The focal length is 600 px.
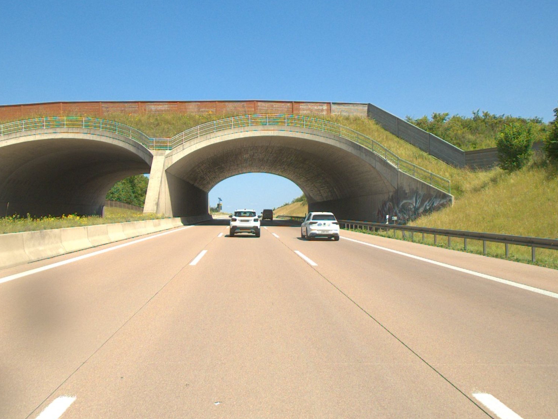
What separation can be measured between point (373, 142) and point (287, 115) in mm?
9826

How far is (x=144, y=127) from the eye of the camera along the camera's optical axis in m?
59.7

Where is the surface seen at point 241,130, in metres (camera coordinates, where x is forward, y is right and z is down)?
(58.55, -3.69, -7.41)

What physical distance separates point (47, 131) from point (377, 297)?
53.3m

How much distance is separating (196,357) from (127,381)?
1.05 metres

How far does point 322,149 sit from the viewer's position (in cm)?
6242

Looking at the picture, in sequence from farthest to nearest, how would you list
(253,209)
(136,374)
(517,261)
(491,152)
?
(491,152)
(253,209)
(517,261)
(136,374)

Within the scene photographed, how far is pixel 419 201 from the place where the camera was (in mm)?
49596

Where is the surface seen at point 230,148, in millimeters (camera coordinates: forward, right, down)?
(64959, -5300, -6325)

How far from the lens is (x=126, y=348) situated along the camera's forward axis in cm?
654

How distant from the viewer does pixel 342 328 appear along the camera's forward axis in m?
7.99

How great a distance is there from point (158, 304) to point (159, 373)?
14.0ft

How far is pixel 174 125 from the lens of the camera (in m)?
59.9

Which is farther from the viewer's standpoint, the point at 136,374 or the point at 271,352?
the point at 271,352

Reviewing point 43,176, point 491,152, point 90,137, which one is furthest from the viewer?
point 43,176

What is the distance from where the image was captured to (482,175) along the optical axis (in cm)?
4838

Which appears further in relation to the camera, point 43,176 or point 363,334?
point 43,176

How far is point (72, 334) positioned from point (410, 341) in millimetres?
4123

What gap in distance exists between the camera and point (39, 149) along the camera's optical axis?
61843mm

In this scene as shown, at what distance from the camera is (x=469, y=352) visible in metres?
6.75

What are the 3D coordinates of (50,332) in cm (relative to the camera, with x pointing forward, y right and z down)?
(739, -286, 146)

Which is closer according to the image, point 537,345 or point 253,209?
point 537,345

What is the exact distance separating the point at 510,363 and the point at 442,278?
26.3 feet
